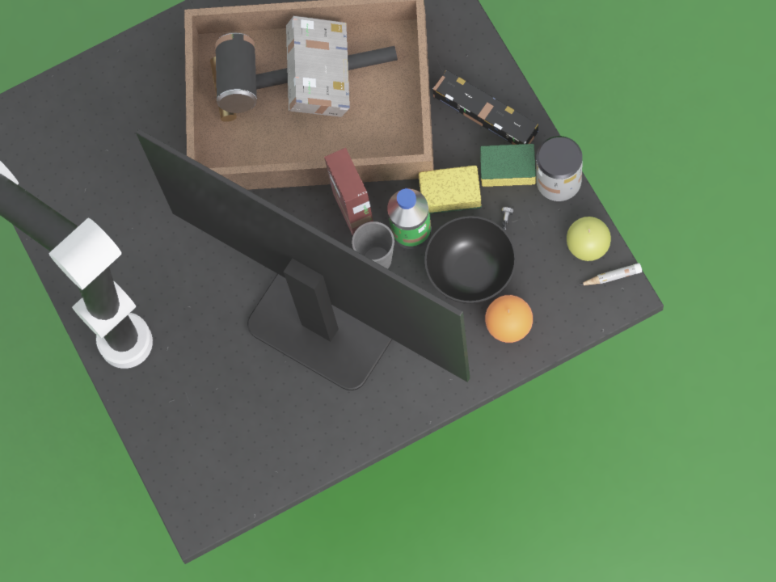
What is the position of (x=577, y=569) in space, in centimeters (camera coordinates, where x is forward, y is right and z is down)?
(414.4, 36.0, 52.8)

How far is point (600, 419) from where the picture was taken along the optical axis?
4233mm

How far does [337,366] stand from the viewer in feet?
11.517

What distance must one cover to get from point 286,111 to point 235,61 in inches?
5.00

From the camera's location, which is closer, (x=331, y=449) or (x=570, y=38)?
(x=331, y=449)

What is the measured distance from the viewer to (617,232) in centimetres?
356.1

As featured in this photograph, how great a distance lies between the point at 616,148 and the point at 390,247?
1.013m

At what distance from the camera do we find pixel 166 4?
15.002ft

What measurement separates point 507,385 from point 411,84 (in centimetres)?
54.8

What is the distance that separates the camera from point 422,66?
3594 mm

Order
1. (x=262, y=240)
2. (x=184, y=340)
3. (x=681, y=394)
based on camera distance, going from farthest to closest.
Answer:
(x=681, y=394) → (x=184, y=340) → (x=262, y=240)

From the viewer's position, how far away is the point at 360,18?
12.106 feet

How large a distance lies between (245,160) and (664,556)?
116.2 cm

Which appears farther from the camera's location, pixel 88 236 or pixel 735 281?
pixel 735 281

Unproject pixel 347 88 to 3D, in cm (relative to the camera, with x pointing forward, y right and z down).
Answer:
(363.1, -6.7, -33.7)

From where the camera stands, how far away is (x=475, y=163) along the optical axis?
361.5 centimetres

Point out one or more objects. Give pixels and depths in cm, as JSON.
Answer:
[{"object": "box", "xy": [317, 66], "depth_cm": 362.2}, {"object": "monitor", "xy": [321, 277], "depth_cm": 327.3}]

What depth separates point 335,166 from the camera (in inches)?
135.77
